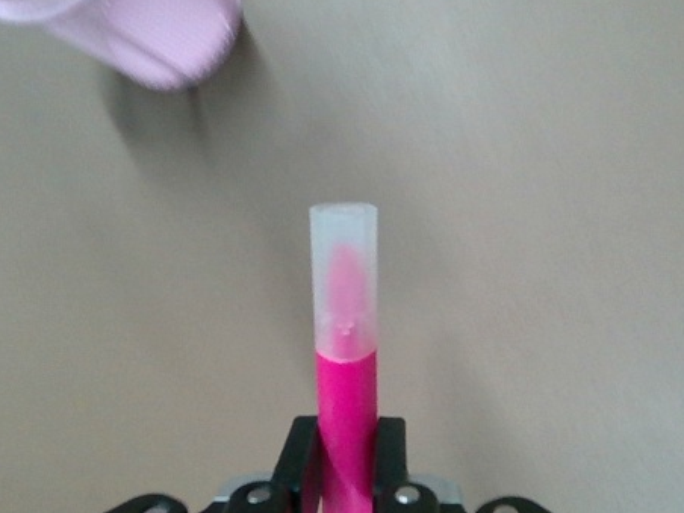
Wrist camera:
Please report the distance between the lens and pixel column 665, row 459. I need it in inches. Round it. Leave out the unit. 10
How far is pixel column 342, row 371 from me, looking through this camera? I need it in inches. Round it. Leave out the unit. 5
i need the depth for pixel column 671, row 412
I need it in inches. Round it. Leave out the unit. 10
